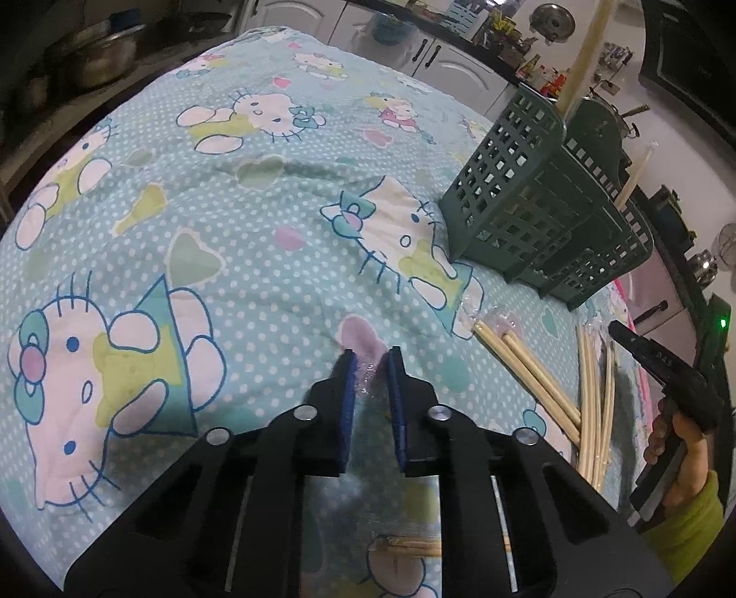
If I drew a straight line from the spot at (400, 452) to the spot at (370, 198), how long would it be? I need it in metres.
I'd say 0.153 metres.
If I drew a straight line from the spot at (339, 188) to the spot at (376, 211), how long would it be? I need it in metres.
I'd say 0.028 metres.
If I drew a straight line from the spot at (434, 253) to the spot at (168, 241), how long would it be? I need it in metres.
I'd say 0.153 metres.
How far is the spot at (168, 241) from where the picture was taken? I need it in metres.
Its depth is about 0.108 metres.
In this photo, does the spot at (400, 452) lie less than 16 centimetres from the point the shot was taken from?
Yep.
